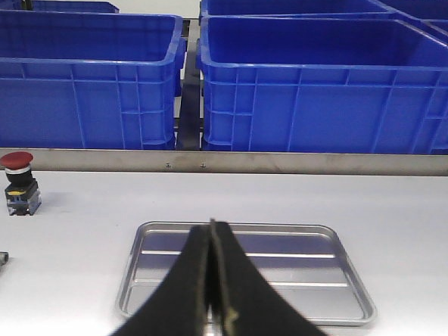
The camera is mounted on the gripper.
<question>depth of the tray located at x=302, y=259
Report lengths in centimetres.</question>
<answer>41.0</answer>
<question>In the image from the wrist camera, what shift lines the gripper up on the tray located at x=302, y=259? Report lengths in centimetres. Use signs: + is right and down.</question>
<answer>[+10.3, +18.4]</answer>
